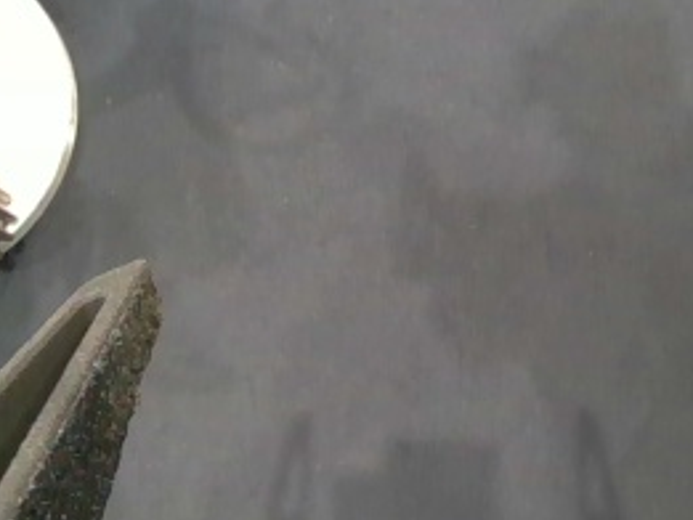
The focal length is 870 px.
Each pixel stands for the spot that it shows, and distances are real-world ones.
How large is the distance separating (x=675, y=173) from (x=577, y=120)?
0.043m

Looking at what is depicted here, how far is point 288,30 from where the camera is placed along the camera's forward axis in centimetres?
35.0

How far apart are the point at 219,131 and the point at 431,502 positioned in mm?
164

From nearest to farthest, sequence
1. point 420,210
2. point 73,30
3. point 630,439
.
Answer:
point 630,439, point 420,210, point 73,30

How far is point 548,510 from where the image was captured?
0.305 metres

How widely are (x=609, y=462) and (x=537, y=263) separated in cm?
7.9

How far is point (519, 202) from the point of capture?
328 mm

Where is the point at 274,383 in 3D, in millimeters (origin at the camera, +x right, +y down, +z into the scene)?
(-26, 46, 324)

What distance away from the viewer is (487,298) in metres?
0.322

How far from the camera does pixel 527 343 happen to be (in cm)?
31.8

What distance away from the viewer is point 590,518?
0.993ft

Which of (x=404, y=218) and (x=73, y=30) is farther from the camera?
(x=73, y=30)

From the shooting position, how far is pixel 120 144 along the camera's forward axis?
0.348 m

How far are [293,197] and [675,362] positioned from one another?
15.7cm

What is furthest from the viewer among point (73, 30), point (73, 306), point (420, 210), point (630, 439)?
point (73, 30)

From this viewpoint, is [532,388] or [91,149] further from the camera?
[91,149]

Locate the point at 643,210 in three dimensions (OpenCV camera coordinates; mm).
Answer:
(113, -19, 323)

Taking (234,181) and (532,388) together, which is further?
(234,181)

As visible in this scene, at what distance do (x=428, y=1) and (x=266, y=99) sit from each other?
0.246ft

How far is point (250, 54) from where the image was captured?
1.148 ft

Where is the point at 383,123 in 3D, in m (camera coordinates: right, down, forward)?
(0.015, -0.053, 0.339)

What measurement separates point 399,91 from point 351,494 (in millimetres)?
156

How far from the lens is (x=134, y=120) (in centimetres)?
34.9
